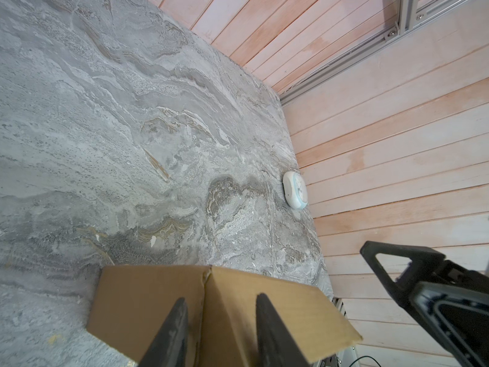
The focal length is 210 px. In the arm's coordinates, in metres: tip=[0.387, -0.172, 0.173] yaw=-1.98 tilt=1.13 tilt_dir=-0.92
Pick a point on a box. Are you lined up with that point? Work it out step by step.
Box: at (138, 292)
Where the gripper would land if lowered vertically: (210, 307)
Error right in the image ≈ 0.000 m
Error up in the image ≈ 0.007 m
Image right, in the arm's axes = (cos(yaw), sin(yaw)) = (cos(-1.98), sin(-1.98)) = (-0.398, -0.917)
Image up, in the arm's axes = (-sin(yaw), cos(yaw)) = (0.917, -0.398)
Move = error right × image right + error up × image up = 0.000 × (-0.398, -0.917) + 0.007 × (0.917, -0.398) = (0.006, -0.003) m
New position = tip + move = (0.387, -0.172) + (0.006, -0.003) = (0.393, -0.175) m
Distance to move = √(0.006² + (-0.003)²) = 0.007 m
Lined up (within 0.02 m)? 0.007 < 0.02, so yes
